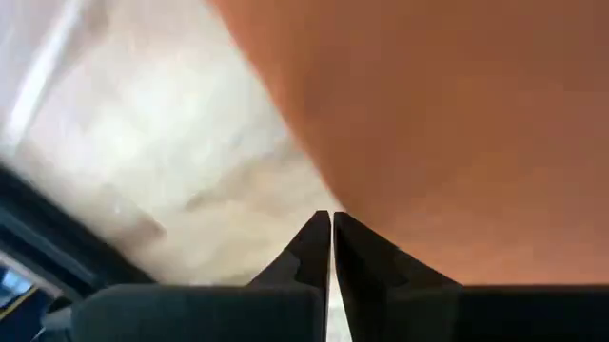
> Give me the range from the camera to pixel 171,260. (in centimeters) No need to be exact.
20cm or so.
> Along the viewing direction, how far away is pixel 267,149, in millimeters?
123mm, roughly.
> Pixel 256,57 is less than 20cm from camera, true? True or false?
true
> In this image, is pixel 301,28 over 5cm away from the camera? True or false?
true
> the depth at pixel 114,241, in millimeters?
Around 206mm.
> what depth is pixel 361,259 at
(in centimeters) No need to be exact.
Roughly 7cm.
